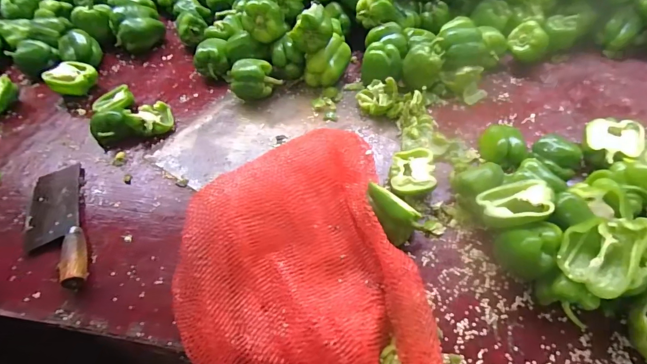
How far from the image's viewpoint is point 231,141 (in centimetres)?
73.9

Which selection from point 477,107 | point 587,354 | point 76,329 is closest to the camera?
point 587,354

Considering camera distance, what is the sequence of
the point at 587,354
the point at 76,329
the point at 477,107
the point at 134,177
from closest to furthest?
the point at 587,354
the point at 76,329
the point at 134,177
the point at 477,107

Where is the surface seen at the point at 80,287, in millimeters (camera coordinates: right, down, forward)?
(-346, 152, 551)

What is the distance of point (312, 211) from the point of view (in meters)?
0.57

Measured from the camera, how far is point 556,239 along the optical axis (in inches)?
18.68

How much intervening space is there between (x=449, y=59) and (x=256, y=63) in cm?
41.5

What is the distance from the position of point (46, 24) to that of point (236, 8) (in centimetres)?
41.9

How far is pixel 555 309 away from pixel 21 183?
0.90m

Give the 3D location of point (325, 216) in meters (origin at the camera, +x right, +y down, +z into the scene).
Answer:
(0.004, 0.055, 0.575)

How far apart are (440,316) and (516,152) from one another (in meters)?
0.34

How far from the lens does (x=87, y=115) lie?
0.80 m

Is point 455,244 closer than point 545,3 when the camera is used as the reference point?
Yes

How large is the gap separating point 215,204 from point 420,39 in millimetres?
597

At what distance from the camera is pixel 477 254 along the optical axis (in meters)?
0.56

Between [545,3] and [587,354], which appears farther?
[545,3]

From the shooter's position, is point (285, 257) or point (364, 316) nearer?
point (364, 316)

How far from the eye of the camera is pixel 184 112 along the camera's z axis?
80.0cm

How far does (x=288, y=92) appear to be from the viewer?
0.83m

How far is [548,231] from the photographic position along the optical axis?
1.602ft

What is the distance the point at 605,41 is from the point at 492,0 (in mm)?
302

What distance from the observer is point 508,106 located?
776mm

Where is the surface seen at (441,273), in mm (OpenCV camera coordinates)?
(180, 138, 548)
